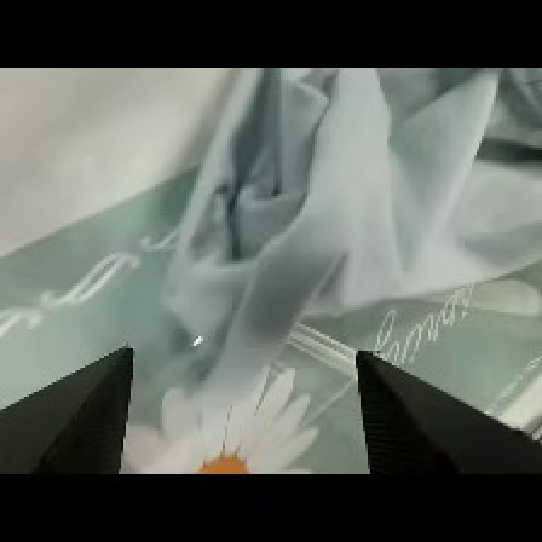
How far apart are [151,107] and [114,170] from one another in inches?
0.93

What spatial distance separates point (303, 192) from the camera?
0.770ft

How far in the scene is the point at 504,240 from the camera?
0.930 feet

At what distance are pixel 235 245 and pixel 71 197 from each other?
0.07 m

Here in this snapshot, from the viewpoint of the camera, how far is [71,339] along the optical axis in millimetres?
189

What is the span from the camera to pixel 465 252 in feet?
0.92

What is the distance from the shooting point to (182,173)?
0.20 metres

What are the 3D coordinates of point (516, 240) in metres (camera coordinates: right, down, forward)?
(0.129, -0.019, 0.284)

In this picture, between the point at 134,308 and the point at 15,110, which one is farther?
the point at 134,308

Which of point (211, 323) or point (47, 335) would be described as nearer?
point (47, 335)

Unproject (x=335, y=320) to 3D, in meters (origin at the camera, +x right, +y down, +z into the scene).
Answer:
(0.039, 0.019, 0.271)

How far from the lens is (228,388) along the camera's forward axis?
0.24 m

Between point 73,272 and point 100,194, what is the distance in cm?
2.6

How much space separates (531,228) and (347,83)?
0.399 feet

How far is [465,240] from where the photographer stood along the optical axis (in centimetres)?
27.8

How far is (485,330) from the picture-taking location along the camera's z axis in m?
0.37

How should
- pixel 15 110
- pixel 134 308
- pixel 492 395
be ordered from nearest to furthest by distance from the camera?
pixel 15 110
pixel 134 308
pixel 492 395

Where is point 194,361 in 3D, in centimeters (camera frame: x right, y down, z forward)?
(-2.2, 3.1, 22.4)

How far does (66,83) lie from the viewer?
16.8 cm

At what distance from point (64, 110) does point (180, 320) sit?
0.08m

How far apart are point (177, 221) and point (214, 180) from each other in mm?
20

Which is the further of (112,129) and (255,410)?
(255,410)

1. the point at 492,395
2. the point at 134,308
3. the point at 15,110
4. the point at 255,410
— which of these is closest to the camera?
the point at 15,110
